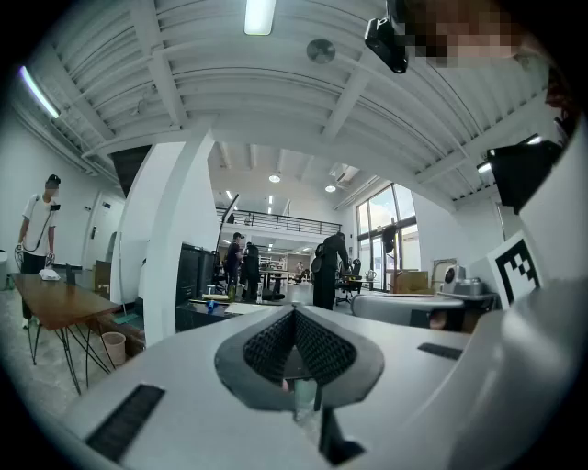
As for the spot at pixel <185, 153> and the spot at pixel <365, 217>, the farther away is the spot at pixel <365, 217>.
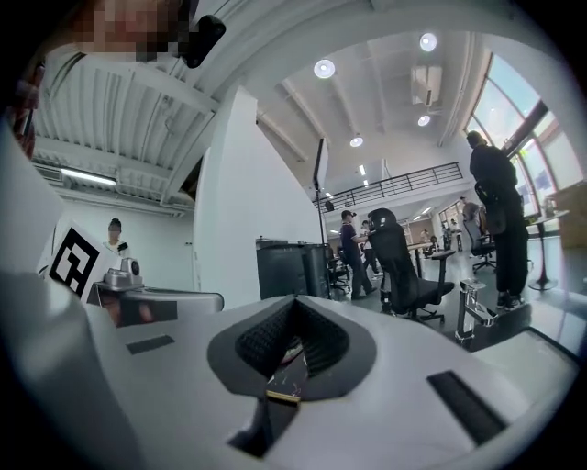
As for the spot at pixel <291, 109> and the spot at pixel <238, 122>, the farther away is the spot at pixel <291, 109>.
